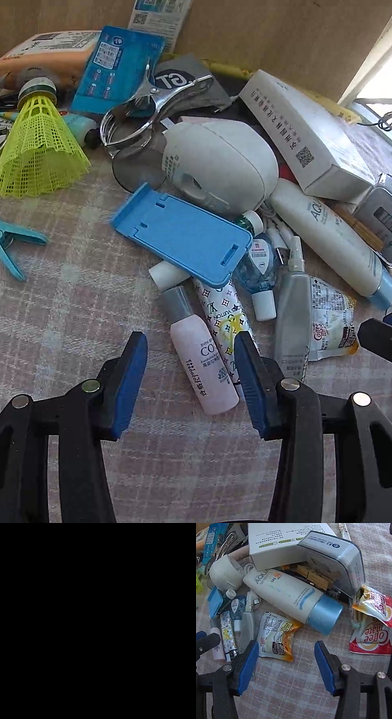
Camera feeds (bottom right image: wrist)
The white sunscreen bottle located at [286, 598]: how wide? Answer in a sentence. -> I'd say 4.4 cm.
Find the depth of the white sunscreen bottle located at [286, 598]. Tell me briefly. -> 14.4 cm from the camera.
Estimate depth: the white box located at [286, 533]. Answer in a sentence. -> It's 14.9 cm away.
